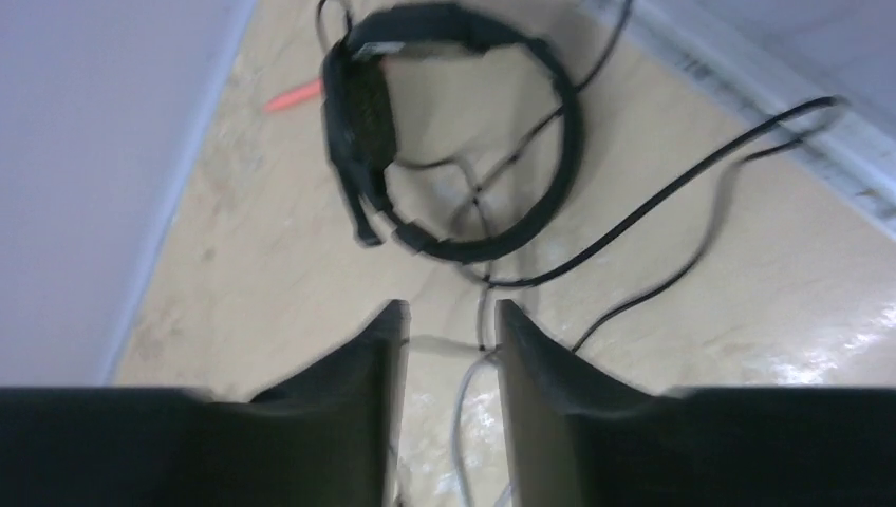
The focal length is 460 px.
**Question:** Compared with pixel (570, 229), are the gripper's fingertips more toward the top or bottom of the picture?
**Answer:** The gripper's fingertips are closer to the bottom edge than pixel (570, 229).

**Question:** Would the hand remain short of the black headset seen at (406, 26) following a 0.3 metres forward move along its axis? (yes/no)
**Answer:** No

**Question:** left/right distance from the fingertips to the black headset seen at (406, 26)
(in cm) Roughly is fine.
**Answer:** Best guess: 3 centimetres to the left.

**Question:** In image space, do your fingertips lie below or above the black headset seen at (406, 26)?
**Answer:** The fingertips appear below the black headset seen at (406, 26) in the photo.

